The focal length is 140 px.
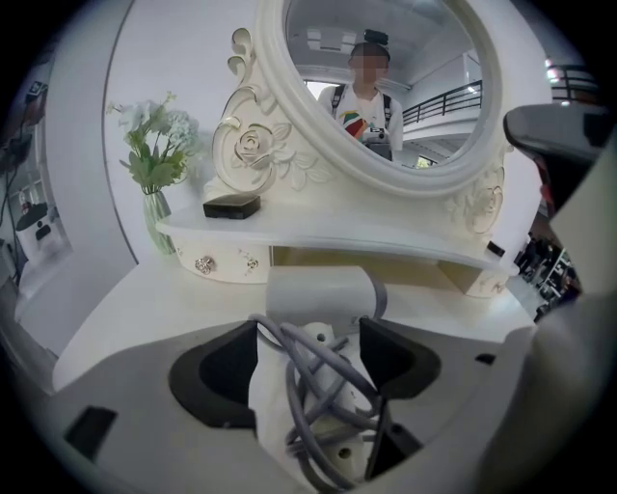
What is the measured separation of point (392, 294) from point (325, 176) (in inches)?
8.82

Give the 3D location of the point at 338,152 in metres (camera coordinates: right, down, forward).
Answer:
(0.043, -0.144, 0.195)

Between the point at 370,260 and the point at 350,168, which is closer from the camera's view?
the point at 350,168

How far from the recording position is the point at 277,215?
0.198 metres

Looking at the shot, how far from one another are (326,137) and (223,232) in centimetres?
19.3

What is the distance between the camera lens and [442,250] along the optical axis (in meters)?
0.160

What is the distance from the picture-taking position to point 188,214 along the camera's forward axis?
0.599 feet

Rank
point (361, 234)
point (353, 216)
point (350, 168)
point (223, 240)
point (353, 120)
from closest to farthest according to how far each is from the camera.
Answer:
point (223, 240) < point (361, 234) < point (350, 168) < point (353, 216) < point (353, 120)

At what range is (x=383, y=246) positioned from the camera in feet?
0.524

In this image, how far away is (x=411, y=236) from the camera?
0.615ft

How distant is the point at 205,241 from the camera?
0.528 feet

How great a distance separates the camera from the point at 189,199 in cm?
24.1

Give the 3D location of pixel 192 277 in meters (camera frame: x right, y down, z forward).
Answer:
(-0.194, 0.048, 0.199)

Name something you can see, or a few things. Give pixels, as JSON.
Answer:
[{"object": "hair dryer", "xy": [318, 302]}, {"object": "desk", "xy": [117, 319]}]

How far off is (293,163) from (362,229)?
15.4cm

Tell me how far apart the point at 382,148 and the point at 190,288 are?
24.81 inches

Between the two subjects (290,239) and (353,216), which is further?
(353,216)

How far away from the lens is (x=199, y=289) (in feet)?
0.600
